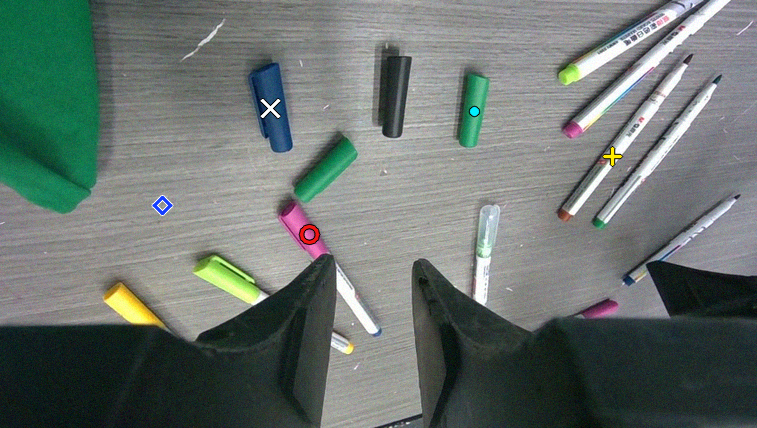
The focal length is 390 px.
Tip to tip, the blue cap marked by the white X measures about 41 mm.
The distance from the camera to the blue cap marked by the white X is 176 mm.
